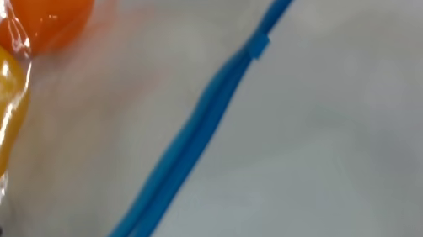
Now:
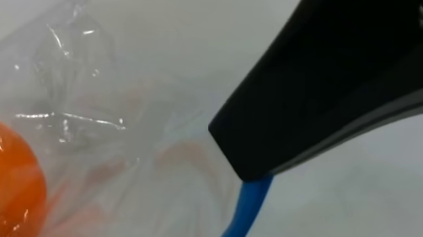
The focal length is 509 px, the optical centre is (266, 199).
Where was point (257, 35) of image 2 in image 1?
out of view
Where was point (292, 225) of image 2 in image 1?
[310, 56]
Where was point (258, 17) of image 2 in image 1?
out of view
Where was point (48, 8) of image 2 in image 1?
out of view
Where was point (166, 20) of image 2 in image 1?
out of view
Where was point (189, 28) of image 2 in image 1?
out of view
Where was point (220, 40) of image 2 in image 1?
out of view
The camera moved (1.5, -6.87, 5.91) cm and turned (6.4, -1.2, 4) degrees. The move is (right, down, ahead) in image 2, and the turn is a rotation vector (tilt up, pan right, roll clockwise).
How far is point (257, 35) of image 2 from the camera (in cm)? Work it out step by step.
Match in image 1: out of view, so can't triangulate
Depth ≈ 31.1 cm
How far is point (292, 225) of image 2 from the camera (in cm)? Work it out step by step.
Match in image 1: (310, 56)
Lens distortion: small
With the camera's turn undone = (310, 56) rotated by (-6.4, 1.2, -4) degrees = (312, 112)
Parallax in y = 112 − 225 = -113 px
Pixels from centre = 112 − 199 = -87 px
Depth = (focal length × move down − pixels from centre × move ahead) / parallax = (509 × (-6.87) − (-87) × 5.91) / (-113) = (-3496.83 − (-514.17)) / (-113) = -2982.66 / (-113) = 26.4 cm
